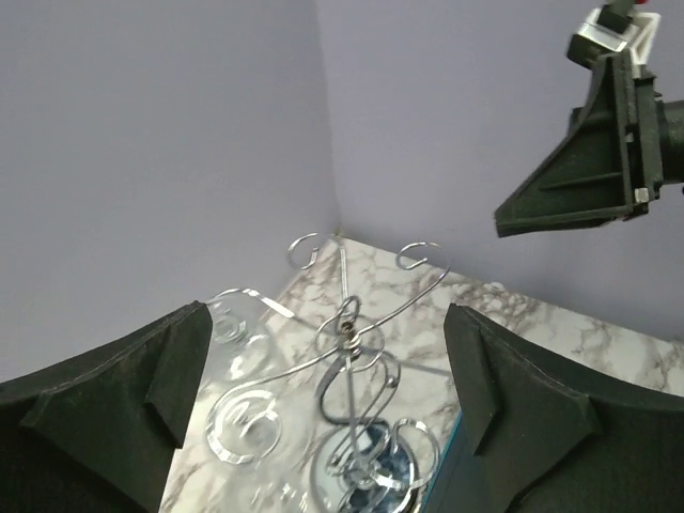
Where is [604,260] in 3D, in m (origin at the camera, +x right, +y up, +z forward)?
(0.433, 0.003, 0.694)

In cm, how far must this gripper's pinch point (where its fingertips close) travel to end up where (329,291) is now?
67.4

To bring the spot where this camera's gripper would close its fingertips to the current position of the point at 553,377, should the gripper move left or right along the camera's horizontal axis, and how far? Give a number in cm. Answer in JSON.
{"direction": "right", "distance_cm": 4.7}

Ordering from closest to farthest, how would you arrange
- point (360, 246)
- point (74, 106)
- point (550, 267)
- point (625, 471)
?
point (625, 471) → point (74, 106) → point (550, 267) → point (360, 246)

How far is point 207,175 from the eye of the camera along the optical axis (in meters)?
0.581

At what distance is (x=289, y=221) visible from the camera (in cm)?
78.6

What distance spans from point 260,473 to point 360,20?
2.275 ft

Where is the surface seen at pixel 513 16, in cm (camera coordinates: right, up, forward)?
(22.2, 32.4, 54.8)

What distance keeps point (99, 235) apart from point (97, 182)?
61mm

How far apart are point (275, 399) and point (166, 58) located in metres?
0.497

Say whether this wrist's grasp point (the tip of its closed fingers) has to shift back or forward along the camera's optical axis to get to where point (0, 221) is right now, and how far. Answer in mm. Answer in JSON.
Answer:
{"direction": "forward", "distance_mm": 230}

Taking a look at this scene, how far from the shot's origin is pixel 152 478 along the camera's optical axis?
107 millimetres

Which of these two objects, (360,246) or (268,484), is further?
(360,246)

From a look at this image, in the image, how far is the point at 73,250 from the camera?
0.447 m

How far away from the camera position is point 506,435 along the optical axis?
9.9 cm

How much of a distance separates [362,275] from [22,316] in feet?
1.838

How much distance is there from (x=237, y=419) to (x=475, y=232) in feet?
1.739

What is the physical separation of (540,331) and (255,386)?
490mm

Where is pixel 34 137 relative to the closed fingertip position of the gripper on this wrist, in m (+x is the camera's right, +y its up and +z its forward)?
(-0.281, 0.134, 0.235)

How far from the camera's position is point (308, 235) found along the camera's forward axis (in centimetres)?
83.8

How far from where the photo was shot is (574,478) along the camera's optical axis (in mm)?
69

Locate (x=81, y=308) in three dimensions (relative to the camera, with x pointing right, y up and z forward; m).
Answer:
(-0.302, -0.053, 0.476)

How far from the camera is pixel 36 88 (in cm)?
37.5

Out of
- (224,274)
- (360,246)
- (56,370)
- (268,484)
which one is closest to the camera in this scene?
(56,370)

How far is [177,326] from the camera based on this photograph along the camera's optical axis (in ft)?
0.406

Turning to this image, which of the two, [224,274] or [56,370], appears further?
[224,274]

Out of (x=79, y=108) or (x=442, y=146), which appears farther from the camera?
(x=442, y=146)
